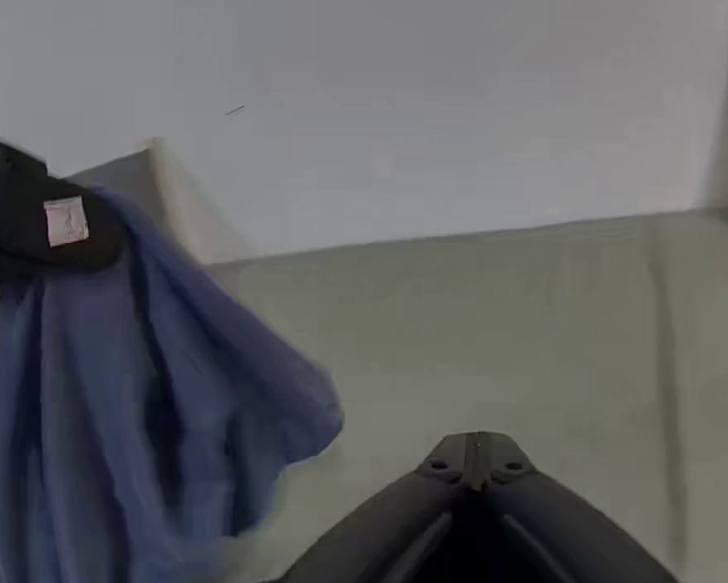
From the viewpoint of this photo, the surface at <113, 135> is 127.4 centimetres away.
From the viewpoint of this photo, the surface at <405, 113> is 102.8 centimetres away.
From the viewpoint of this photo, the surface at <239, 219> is 126.5 centimetres away.
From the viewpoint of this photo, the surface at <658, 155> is 90.1 centimetres away.
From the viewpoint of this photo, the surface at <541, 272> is 81.3 centimetres away.
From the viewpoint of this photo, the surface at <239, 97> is 112.0 centimetres away.
